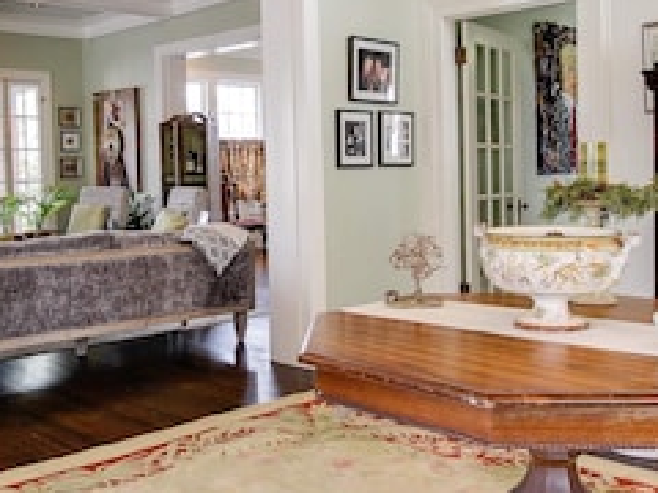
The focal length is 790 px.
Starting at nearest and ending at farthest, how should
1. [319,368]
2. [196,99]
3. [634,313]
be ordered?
[319,368] < [634,313] < [196,99]

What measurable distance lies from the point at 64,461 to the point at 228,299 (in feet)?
6.80

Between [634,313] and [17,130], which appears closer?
[634,313]

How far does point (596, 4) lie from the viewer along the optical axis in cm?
416

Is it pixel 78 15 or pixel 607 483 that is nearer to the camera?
pixel 607 483

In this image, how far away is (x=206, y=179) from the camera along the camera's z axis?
8497mm

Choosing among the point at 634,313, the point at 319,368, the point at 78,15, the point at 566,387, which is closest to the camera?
the point at 566,387

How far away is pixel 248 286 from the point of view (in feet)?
16.5

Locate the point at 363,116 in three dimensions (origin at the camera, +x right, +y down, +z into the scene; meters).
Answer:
(0.19, -0.77, 4.62)

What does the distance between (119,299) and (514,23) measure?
3.57m

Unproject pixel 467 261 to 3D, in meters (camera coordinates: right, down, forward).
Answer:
(0.85, 0.08, 5.00)

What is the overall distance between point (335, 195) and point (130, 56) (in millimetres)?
5112

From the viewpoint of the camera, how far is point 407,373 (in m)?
1.46

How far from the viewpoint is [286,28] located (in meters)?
4.31

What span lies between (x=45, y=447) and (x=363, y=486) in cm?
132

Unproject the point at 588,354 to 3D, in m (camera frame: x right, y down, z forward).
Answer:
(0.50, 0.21, 1.60)

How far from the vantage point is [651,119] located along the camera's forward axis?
4023 mm

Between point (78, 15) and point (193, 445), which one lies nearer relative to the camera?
point (193, 445)

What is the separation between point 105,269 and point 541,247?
315 centimetres

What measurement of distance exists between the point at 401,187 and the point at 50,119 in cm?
560

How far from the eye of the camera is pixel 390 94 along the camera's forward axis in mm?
4781

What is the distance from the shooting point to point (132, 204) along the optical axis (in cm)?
730

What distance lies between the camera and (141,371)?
438cm
